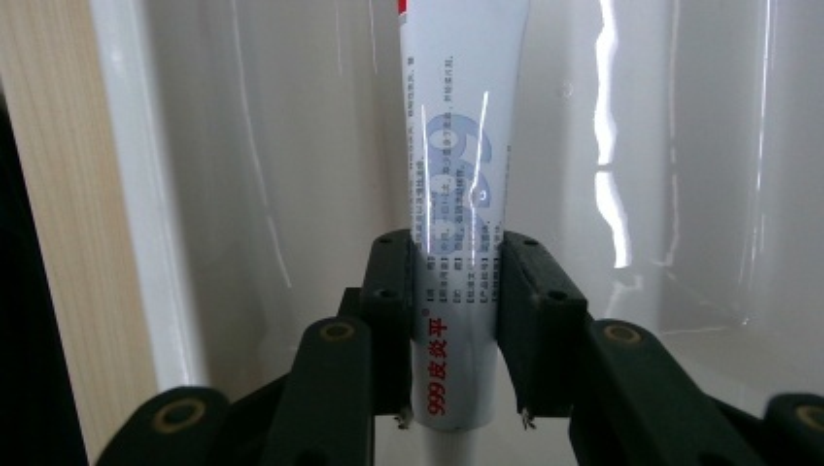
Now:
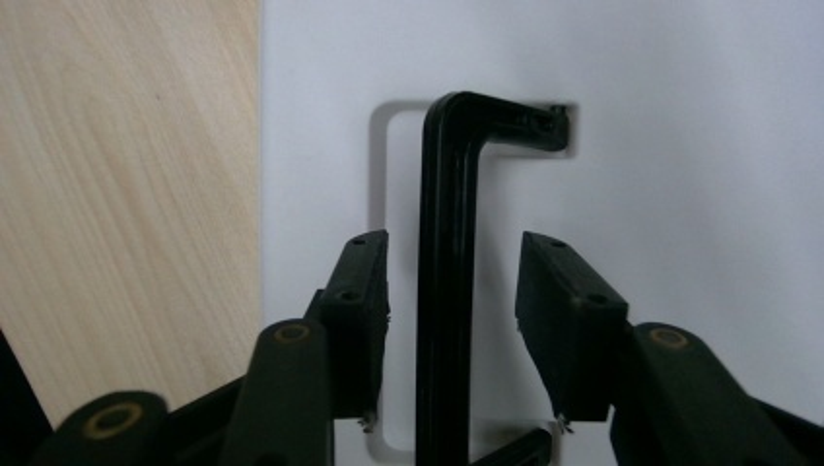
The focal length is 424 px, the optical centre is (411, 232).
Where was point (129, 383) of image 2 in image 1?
out of view
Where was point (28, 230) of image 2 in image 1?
out of view
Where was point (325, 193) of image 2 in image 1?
out of view
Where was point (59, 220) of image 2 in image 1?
out of view
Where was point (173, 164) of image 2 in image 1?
out of view
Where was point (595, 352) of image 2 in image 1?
on the gripper
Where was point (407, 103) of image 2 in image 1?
out of view
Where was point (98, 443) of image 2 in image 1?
on the gripper
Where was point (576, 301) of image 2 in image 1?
on the gripper
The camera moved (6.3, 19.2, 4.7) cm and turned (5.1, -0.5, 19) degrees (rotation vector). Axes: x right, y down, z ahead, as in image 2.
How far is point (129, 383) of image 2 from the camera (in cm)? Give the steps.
Match in image 1: out of view, so can't triangulate
Depth by eye ≈ 16.1 cm
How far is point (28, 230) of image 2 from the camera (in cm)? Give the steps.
Match in image 1: out of view, so can't triangulate
Depth by eye ≈ 15.6 cm
